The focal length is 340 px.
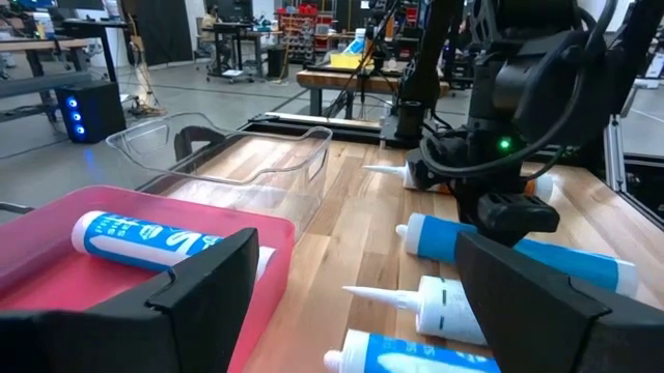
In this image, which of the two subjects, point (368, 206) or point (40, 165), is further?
point (40, 165)

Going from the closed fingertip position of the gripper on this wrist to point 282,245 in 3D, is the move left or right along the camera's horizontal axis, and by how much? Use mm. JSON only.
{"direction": "left", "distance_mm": 57}

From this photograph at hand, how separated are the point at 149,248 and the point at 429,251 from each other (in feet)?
0.97

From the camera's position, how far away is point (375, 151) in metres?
0.73

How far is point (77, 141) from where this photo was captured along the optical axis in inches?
112.27

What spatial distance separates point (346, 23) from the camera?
4.31 m

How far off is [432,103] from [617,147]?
34.7 centimetres

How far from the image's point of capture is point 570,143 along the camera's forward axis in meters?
0.23

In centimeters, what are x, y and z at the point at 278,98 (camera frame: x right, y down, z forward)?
(-62.7, -101.8, 377.5)

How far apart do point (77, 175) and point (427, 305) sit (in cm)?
280.3

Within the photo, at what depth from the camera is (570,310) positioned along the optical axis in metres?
0.06

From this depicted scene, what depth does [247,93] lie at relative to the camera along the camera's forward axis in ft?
13.00

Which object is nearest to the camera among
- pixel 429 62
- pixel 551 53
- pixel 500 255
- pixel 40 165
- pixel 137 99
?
pixel 500 255

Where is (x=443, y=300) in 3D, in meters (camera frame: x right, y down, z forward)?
(0.093, 0.095, 0.284)

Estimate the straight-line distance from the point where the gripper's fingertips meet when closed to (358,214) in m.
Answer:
0.38

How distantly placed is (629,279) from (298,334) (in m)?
0.31

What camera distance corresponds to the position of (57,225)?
35.7 centimetres

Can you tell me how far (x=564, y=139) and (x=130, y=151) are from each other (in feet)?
1.76

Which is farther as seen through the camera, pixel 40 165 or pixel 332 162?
pixel 40 165

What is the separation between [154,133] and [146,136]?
0.02 metres

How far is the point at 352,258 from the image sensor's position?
39.5cm

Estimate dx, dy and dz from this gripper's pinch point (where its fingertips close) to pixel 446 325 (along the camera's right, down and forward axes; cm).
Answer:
(8.4, 9.5, 16.9)

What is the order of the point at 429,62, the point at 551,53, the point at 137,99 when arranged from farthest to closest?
1. the point at 137,99
2. the point at 429,62
3. the point at 551,53

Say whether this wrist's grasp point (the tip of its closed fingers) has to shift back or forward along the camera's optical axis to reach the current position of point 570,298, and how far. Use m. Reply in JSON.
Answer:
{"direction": "back", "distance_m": 0.045}

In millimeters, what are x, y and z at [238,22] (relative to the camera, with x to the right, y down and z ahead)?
(-1272, -2212, 4412)

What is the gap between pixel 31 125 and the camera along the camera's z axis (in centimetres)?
329.9

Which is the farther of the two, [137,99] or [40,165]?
[137,99]
